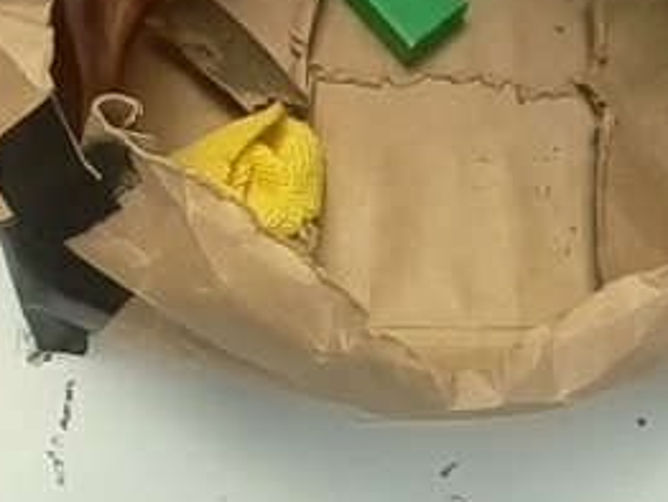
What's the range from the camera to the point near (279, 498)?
0.283m
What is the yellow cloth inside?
A brown paper container
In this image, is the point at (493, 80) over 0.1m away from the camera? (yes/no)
Yes
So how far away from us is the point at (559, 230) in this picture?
0.309m
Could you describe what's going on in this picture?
An open, crumpled brown paper container with torn, uneven edges sits on a pale surface. A yellow cloth and a green object can be seen inside it, and there is black material on its left side. Dark marks are scattered on the pale surface below.
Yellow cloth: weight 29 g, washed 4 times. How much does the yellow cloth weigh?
The yellow cloth weighs 29 g.
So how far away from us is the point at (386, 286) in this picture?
0.300m
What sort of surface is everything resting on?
It is a pale, whitish surface with a few dark marks on it.
